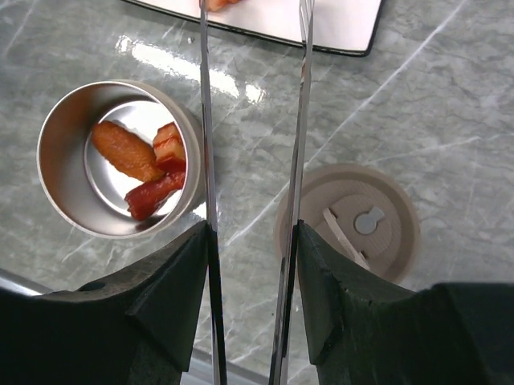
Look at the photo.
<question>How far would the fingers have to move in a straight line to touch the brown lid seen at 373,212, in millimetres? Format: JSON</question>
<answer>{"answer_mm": 130}</answer>
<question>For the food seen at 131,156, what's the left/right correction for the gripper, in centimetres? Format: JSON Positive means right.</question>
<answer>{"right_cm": -9.9}</answer>
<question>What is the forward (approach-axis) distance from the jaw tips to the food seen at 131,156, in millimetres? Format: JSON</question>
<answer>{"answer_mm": 98}</answer>
